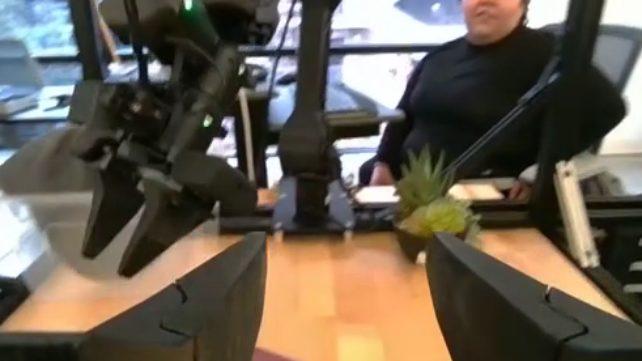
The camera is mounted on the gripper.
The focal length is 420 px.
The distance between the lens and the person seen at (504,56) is 112.0 cm.
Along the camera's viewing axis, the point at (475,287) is 8.1 cm out.
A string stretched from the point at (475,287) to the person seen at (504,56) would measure 118.4 cm.
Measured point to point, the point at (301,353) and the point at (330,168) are 27.6 cm apart.
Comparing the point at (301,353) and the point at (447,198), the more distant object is the point at (447,198).
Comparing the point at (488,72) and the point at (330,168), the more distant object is the point at (488,72).
